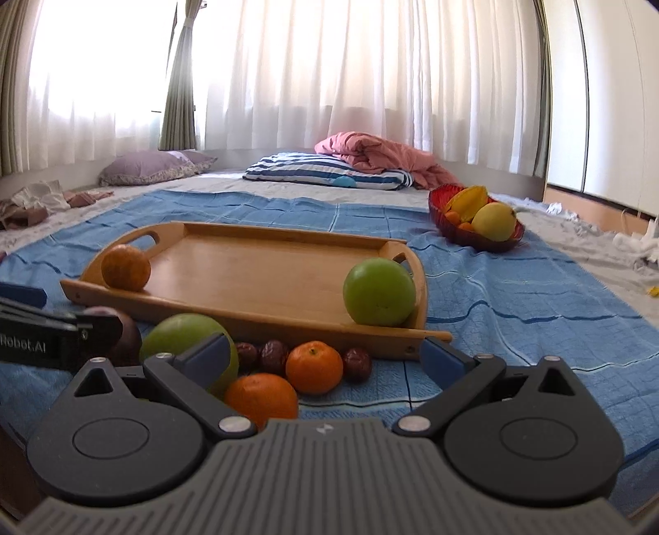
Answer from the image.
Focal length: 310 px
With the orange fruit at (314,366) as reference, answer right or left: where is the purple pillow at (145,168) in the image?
left
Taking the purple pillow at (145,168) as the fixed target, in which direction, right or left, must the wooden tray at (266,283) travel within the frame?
left
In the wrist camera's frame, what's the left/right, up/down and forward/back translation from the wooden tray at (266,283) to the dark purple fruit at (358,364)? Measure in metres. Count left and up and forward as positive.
-0.083, -0.045, -0.127
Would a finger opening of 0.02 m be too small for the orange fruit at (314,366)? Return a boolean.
true
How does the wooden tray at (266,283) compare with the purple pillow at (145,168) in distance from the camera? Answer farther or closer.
closer
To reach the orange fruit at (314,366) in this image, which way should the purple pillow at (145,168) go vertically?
down
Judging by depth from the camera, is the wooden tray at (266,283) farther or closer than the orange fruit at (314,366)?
farther
